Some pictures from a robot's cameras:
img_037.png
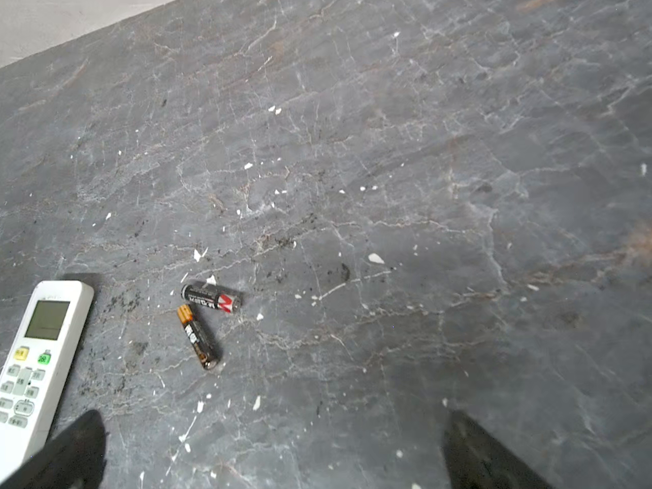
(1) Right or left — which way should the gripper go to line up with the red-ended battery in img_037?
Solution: Left
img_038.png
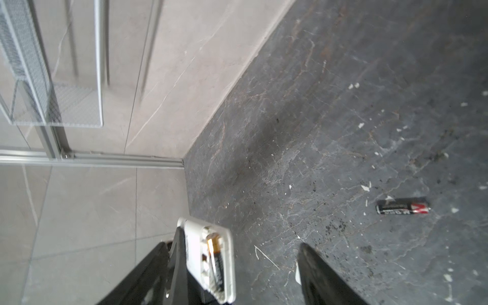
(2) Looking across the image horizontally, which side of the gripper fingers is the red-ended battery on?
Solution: Right
